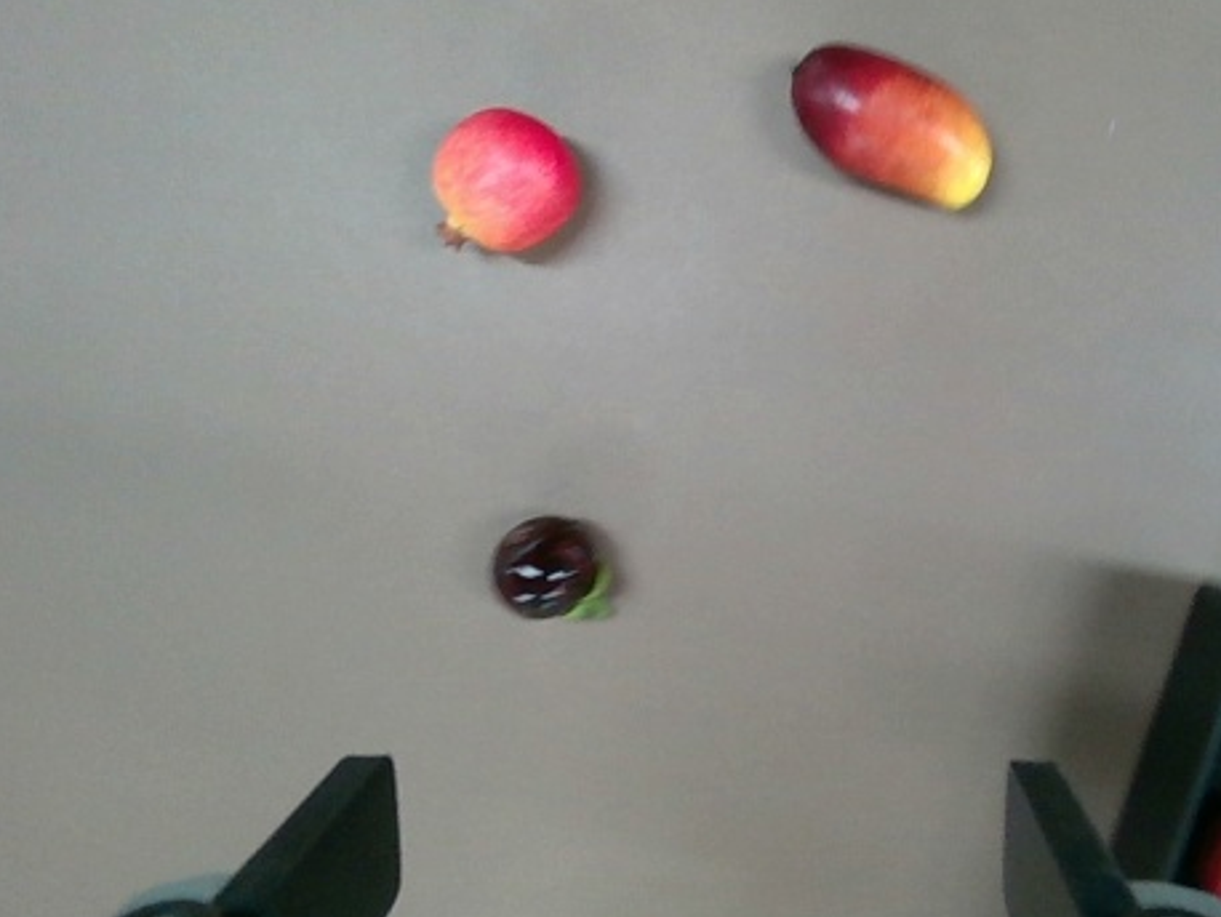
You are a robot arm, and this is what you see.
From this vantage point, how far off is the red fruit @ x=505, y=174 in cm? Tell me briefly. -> Close to 55.2 centimeters.
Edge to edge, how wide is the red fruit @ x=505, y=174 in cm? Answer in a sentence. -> It measures about 7.9 centimeters.
